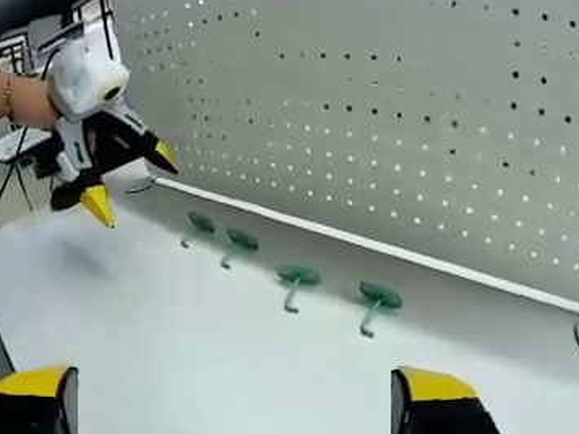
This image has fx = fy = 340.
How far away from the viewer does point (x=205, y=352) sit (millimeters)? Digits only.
265
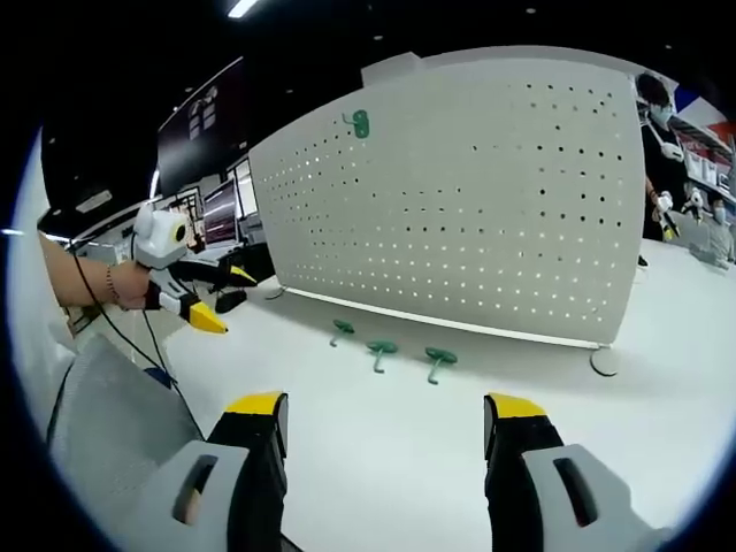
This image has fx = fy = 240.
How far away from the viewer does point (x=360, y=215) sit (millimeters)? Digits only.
370
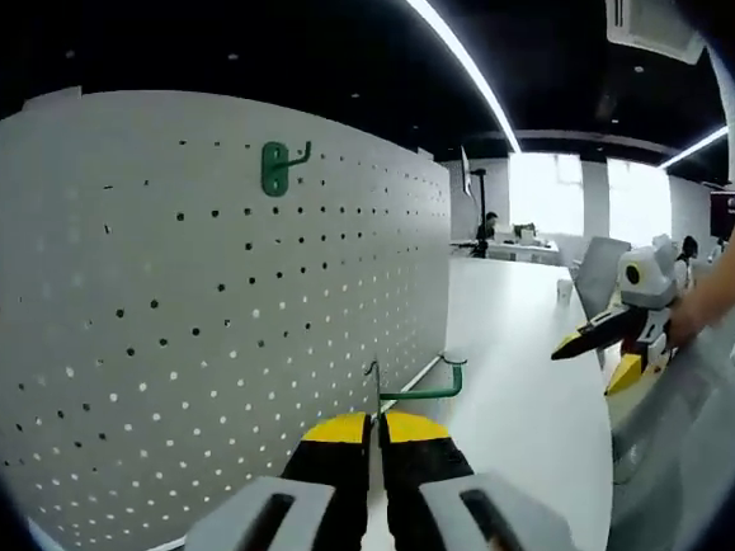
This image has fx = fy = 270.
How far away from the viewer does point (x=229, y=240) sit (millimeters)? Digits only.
172
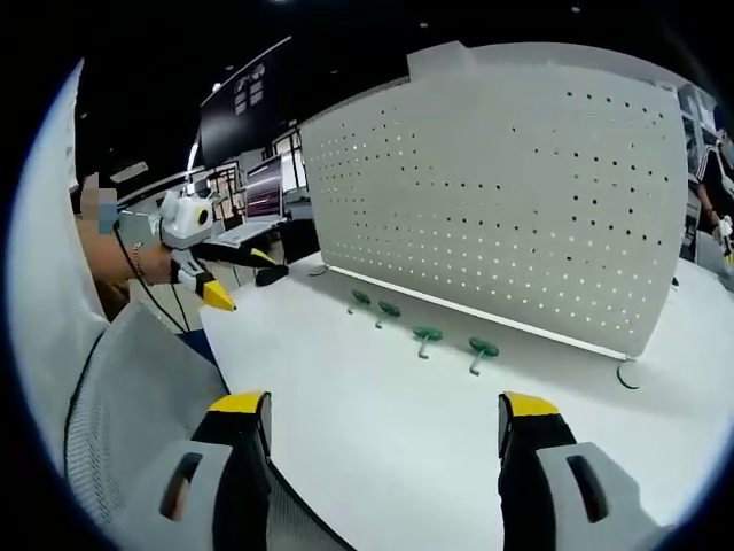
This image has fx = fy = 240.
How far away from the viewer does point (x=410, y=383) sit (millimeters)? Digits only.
273
